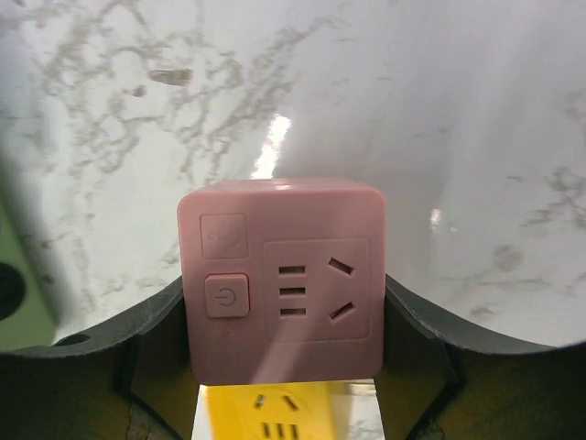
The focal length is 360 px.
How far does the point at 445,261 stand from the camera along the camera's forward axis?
6.96 inches

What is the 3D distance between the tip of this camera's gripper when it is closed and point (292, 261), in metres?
0.047

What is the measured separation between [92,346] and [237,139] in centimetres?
13.9

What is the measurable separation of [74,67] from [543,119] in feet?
0.804

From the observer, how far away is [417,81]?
0.162 m

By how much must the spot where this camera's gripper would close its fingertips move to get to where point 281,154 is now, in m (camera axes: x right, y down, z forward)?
(-0.003, -0.055, 0.037)

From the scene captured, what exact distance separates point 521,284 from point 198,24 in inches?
8.10

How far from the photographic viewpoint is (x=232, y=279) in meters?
0.102

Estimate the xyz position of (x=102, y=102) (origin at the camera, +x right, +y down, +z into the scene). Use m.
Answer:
(-0.110, -0.069, 0.206)

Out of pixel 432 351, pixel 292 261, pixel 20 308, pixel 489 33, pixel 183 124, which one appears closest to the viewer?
pixel 432 351

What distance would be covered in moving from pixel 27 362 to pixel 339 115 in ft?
0.517

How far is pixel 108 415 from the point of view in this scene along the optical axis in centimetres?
6.5

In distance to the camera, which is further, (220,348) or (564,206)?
(564,206)

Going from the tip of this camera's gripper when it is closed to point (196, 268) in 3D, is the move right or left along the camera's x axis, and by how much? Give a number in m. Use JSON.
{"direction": "left", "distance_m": 0.025}

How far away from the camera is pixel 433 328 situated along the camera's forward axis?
0.080 meters

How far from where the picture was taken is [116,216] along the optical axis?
0.725 feet

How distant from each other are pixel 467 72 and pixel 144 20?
165 millimetres

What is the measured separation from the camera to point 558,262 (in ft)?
0.538

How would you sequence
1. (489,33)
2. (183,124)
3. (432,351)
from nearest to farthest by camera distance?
1. (432,351)
2. (489,33)
3. (183,124)

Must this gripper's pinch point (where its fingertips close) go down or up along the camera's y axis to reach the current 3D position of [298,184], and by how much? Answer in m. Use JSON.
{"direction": "up", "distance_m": 0.033}

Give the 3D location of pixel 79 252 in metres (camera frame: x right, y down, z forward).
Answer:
(-0.140, 0.021, 0.235)

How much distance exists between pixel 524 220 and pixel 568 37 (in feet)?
0.253

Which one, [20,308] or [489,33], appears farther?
[20,308]

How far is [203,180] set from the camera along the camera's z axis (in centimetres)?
20.0

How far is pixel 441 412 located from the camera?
0.068 metres

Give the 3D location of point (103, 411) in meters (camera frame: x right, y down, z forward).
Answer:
(-0.033, 0.034, 0.062)

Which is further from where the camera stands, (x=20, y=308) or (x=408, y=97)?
(x=20, y=308)
